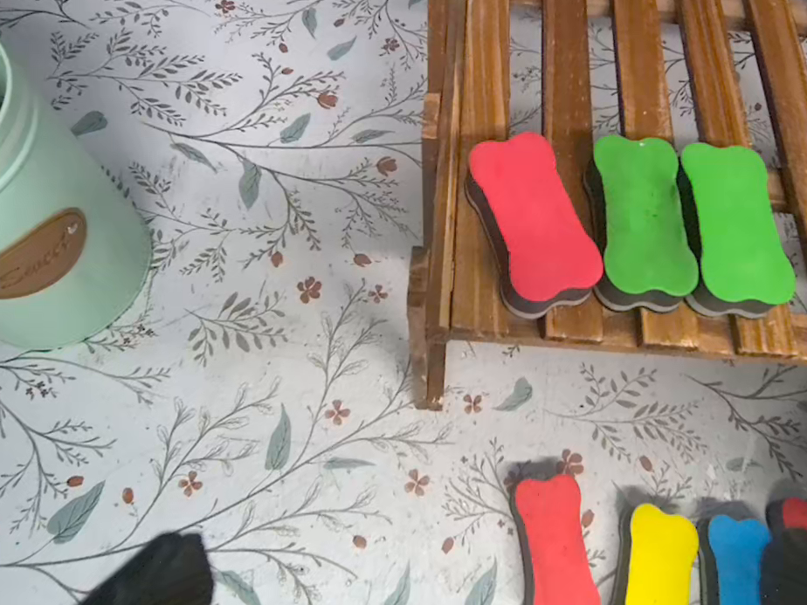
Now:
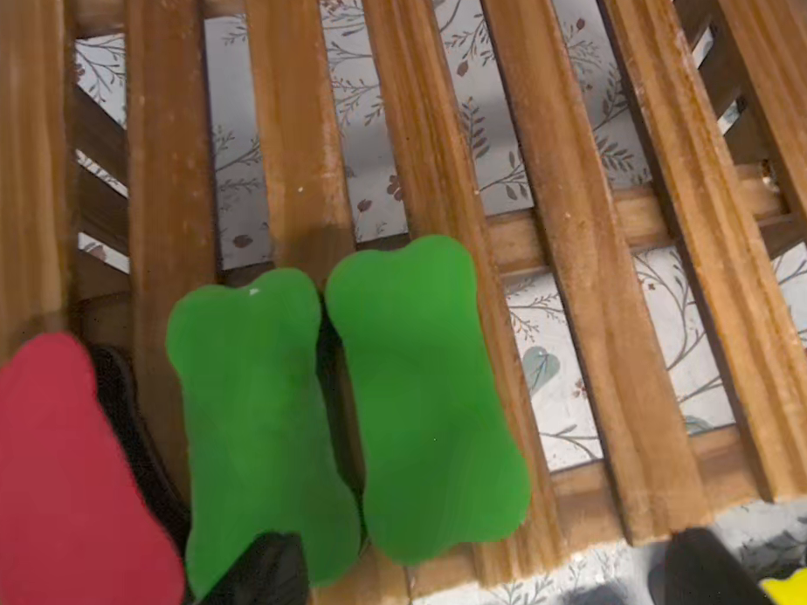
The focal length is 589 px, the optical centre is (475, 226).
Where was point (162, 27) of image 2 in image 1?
[565, 8]
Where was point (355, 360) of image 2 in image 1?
[698, 193]
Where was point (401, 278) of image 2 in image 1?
[725, 161]
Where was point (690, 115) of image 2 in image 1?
out of view
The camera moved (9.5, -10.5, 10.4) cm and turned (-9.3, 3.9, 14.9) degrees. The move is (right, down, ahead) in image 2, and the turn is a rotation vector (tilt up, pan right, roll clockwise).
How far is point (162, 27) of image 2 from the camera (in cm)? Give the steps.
In image 1: (565, 8)
Lens distortion: small, but non-square pixels can throw off triangulation
Estimated depth: about 19.3 cm
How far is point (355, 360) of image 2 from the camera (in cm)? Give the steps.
In image 1: (698, 193)
Lens distortion: small, but non-square pixels can throw off triangulation
Estimated depth: about 14.3 cm
